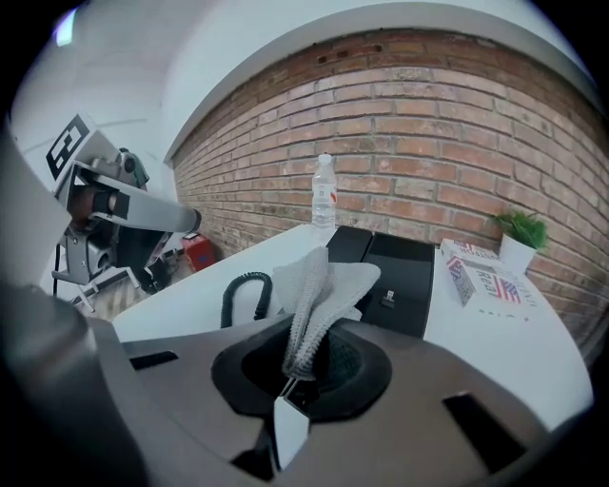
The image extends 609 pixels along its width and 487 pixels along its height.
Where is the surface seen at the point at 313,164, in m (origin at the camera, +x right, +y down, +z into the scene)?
(0.025, -0.276, 0.469)

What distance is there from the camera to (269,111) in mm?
476

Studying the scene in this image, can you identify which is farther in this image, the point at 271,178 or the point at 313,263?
the point at 271,178

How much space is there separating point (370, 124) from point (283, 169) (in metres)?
0.358

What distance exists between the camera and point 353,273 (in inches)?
4.53

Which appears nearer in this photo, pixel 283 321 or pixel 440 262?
pixel 283 321

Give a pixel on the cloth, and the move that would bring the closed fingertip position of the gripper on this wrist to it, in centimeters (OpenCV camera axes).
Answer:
(320, 285), offset (1.7, -2.0, -0.1)

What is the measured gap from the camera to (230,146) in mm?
672

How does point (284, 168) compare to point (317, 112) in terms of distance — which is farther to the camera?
point (284, 168)

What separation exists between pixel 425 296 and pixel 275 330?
124mm

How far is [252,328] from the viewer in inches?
3.10

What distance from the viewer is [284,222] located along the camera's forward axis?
632 mm

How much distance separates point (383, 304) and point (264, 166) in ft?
2.214

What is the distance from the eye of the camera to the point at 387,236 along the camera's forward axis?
0.516 ft

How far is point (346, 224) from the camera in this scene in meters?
0.478

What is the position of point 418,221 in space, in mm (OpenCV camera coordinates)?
(324, -62, 352)

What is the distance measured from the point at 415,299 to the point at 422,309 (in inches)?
0.42

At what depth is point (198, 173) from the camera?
100.3 cm
